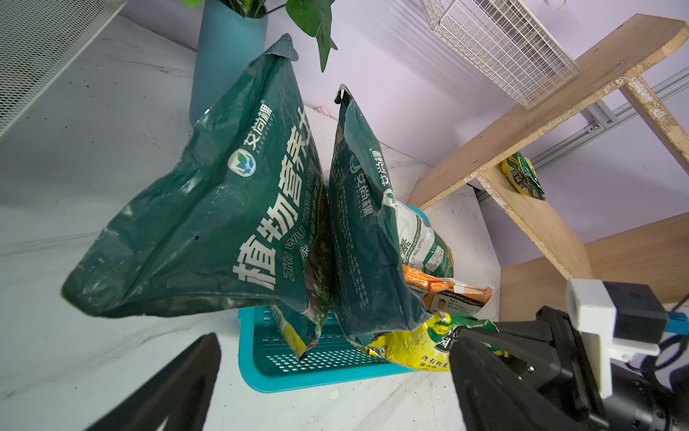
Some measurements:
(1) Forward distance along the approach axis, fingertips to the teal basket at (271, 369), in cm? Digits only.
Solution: 9.8
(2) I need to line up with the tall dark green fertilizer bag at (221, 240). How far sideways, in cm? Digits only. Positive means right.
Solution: -6.9
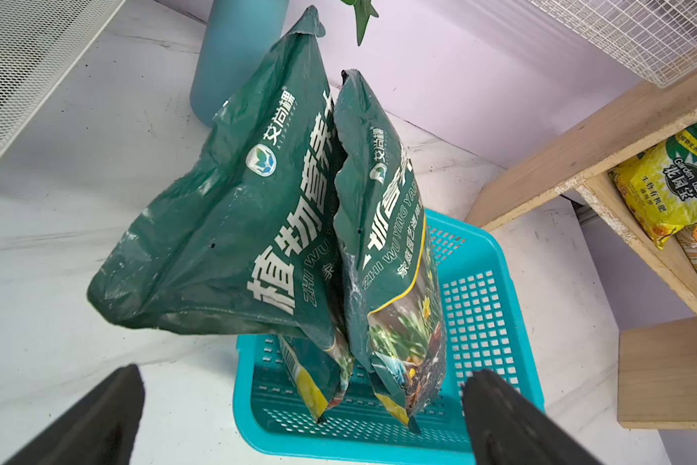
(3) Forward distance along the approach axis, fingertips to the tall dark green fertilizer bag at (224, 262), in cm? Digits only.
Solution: 6.9
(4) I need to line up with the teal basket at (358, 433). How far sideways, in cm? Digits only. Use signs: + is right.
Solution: 4.2
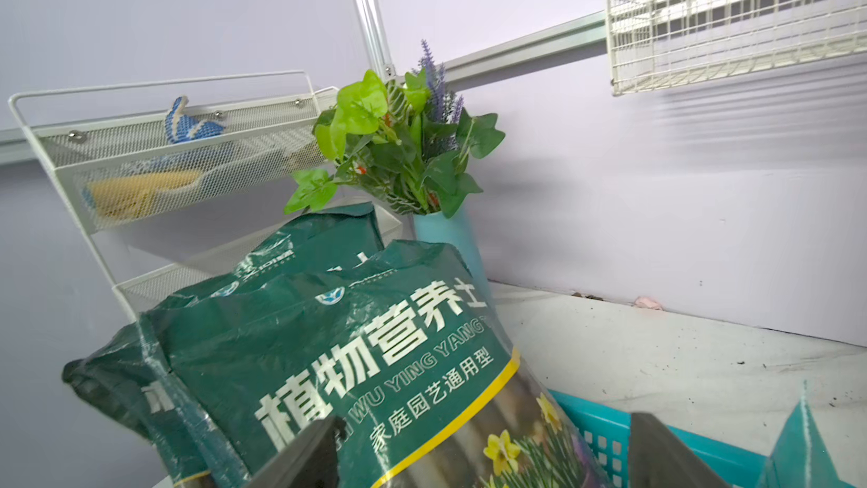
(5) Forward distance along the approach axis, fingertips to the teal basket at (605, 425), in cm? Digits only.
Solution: 11.5
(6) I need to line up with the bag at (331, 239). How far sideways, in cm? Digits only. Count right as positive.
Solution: -12.9
